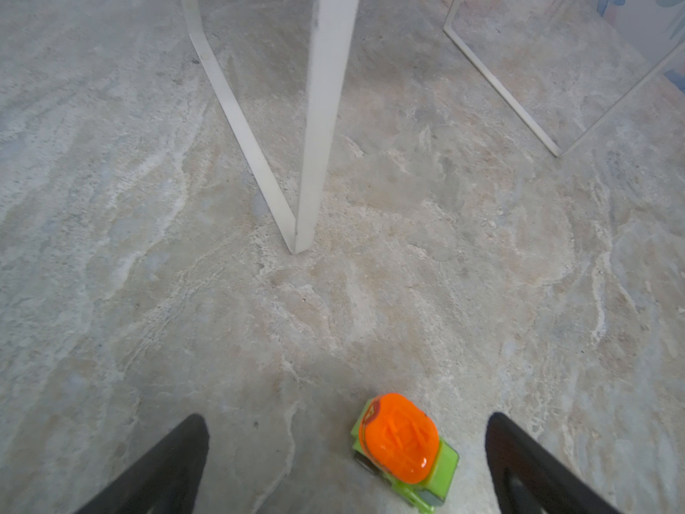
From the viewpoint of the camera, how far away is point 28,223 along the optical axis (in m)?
0.15

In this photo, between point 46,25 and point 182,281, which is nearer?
point 182,281

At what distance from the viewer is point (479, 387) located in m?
0.17

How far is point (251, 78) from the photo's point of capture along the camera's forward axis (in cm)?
23.8

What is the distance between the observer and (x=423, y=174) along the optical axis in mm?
235

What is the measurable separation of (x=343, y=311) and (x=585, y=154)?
31.9cm

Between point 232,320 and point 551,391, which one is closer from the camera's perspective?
point 232,320

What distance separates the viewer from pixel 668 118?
396mm

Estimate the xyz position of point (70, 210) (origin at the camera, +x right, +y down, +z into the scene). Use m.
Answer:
(-0.146, -0.023, 0.160)

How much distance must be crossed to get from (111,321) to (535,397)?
9.22 inches

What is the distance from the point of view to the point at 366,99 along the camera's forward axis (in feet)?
0.85

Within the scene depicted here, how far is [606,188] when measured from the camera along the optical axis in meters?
0.29

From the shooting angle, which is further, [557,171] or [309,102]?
[557,171]

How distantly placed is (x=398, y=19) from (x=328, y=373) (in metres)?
0.37

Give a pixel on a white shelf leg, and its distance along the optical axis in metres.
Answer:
(320, 124), 0.100 metres

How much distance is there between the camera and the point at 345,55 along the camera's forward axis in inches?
3.26

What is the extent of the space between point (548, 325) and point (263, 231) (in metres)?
0.20

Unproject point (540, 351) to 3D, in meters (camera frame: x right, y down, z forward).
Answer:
(0.129, 0.058, 0.186)
